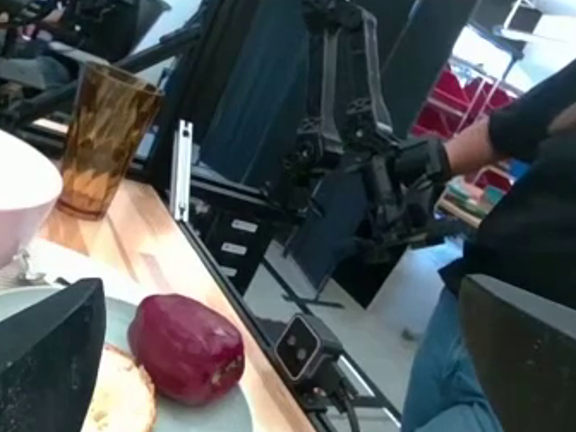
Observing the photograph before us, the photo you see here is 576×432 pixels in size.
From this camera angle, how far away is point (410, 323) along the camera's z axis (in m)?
3.51

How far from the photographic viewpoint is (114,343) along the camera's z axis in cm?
38.9

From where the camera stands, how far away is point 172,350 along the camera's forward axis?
13.77 inches

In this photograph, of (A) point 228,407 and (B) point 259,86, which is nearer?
(A) point 228,407

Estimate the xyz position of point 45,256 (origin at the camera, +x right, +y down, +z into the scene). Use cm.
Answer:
(-21.7, 3.6, 47.7)

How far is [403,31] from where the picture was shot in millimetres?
2913

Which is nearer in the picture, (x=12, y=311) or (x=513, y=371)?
(x=513, y=371)

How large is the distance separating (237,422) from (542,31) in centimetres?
442.2

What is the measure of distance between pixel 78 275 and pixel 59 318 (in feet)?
1.38

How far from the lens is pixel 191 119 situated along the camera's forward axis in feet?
2.67

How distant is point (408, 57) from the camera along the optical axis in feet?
9.64

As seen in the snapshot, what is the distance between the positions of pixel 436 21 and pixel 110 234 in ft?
8.78

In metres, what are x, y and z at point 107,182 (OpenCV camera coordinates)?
(-0.197, -0.036, 0.586)

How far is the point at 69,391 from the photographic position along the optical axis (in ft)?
0.28

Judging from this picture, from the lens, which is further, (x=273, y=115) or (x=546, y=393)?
(x=273, y=115)

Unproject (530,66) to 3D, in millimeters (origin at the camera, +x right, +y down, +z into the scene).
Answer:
(1729, -1081, 4148)

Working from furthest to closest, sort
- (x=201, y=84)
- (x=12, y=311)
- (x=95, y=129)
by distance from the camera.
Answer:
(x=201, y=84) → (x=95, y=129) → (x=12, y=311)

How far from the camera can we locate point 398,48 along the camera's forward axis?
296.1cm

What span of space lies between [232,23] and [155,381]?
22.40 inches

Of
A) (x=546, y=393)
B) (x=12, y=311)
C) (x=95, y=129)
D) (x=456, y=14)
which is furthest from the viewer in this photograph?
(x=456, y=14)

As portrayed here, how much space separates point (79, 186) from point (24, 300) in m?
0.24

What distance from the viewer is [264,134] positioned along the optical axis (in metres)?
3.19

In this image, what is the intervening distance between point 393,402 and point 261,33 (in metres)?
2.13
